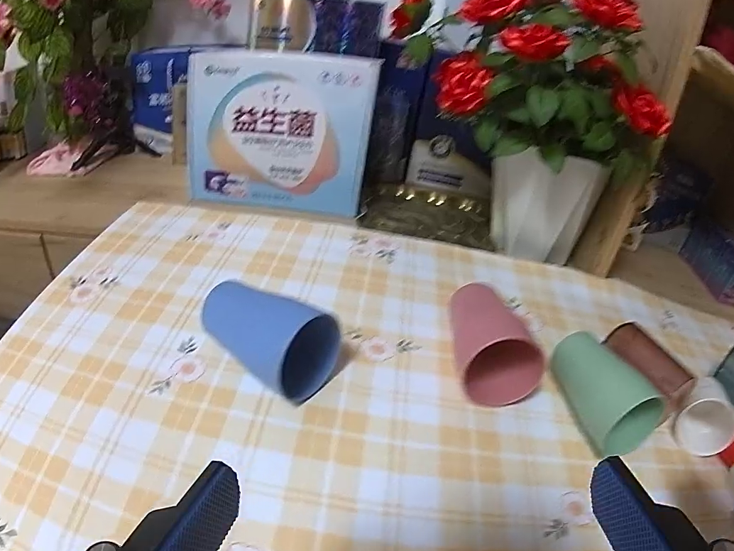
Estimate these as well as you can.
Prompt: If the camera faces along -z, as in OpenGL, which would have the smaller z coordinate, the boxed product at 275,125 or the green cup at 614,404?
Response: The boxed product.

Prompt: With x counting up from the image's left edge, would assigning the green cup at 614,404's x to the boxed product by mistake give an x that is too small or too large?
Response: Too large.

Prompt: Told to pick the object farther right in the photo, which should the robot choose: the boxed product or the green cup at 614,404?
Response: The green cup.

